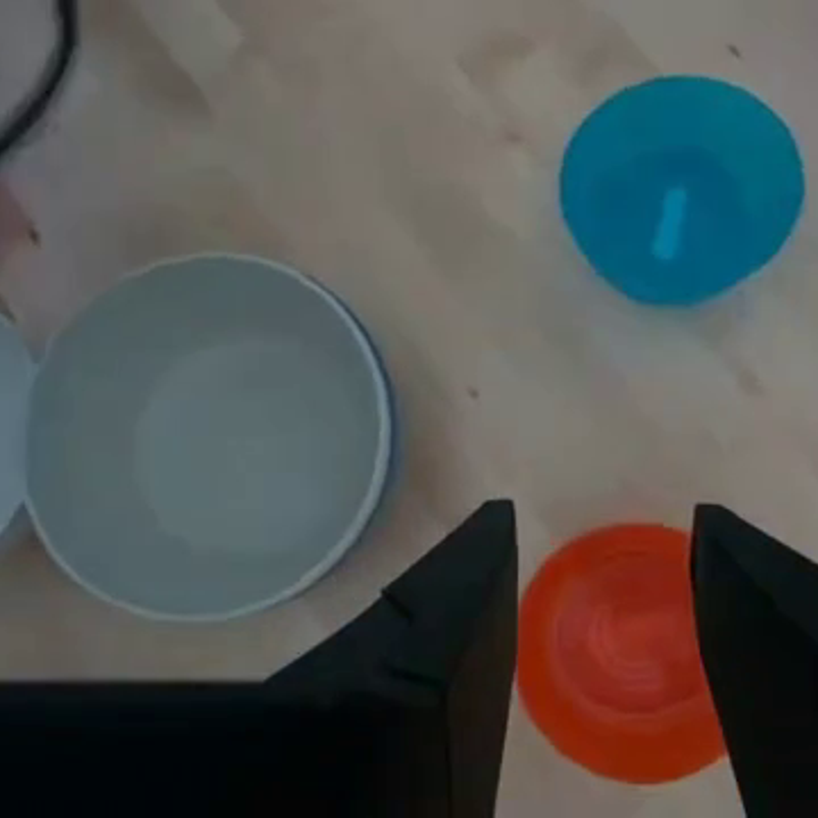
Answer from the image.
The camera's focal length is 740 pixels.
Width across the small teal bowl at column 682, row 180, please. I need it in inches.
About 4.9 in.

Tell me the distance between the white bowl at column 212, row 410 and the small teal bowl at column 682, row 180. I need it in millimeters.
roughly 292 mm

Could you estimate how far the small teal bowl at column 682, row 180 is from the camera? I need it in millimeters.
I'd say 414 mm.

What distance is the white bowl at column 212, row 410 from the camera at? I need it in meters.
It's roughly 0.405 m from the lens.

